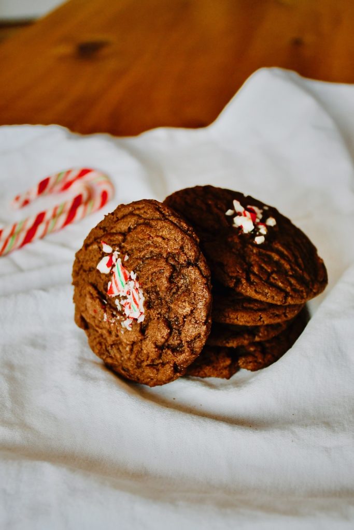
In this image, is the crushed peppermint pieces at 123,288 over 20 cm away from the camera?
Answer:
Yep.
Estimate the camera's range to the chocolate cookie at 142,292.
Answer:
31.6 cm.
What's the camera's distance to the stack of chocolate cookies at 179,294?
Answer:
30.8 cm.
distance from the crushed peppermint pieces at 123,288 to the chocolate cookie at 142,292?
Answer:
1.1 cm.
